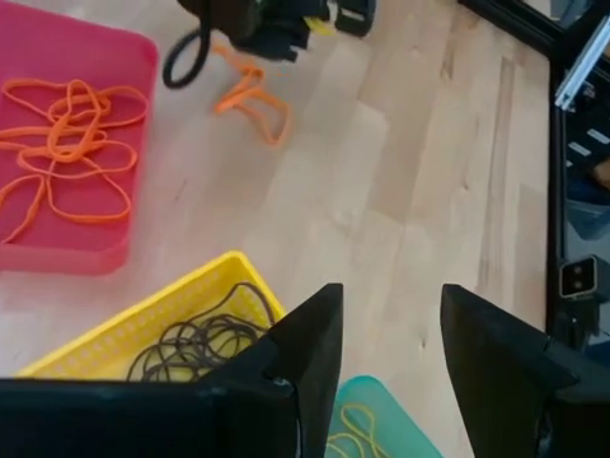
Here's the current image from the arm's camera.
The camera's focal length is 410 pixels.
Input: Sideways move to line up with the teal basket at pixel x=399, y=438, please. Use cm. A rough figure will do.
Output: right 3
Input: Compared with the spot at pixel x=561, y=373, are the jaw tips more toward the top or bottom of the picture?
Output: Top.
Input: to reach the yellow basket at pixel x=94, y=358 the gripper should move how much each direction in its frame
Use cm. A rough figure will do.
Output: left 17, down 10, forward 12
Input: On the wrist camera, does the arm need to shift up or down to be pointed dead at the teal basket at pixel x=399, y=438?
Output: down
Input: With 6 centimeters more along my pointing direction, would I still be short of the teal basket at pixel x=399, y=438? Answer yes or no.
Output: Yes.
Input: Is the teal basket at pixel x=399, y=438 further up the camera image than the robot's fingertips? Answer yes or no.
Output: No.
